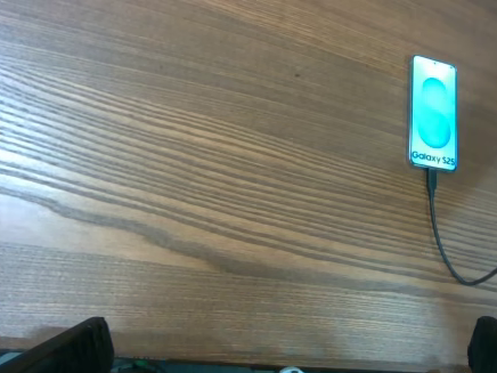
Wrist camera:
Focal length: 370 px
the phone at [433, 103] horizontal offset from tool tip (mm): 176 to the right
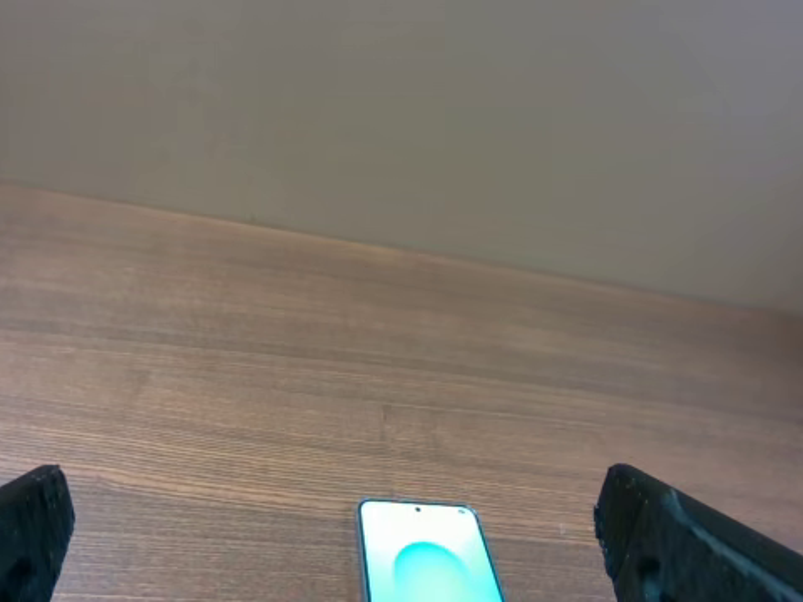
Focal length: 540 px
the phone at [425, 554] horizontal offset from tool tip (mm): 45 to the right
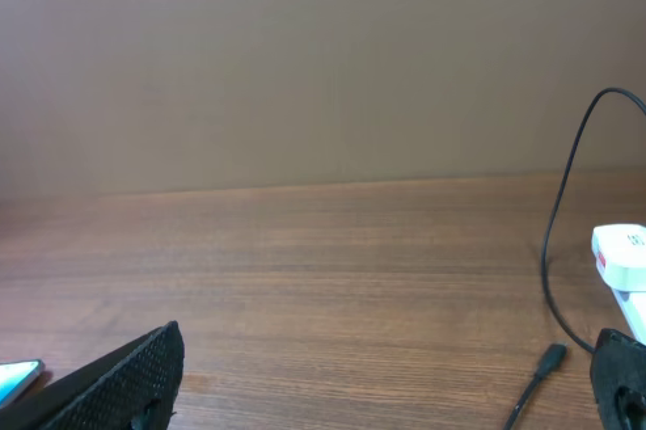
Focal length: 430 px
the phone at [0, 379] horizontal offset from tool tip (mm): 323 to the left
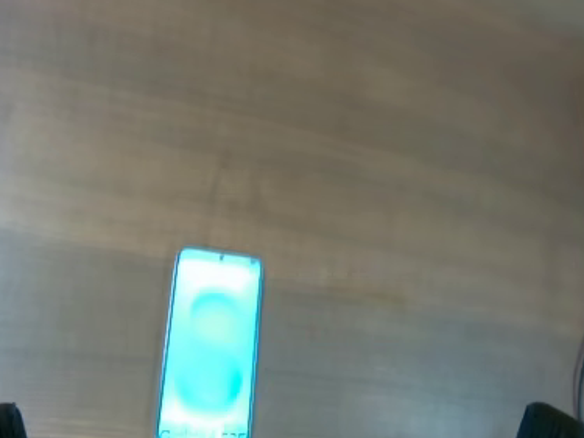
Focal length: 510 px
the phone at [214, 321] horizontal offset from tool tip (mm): 48 to the left
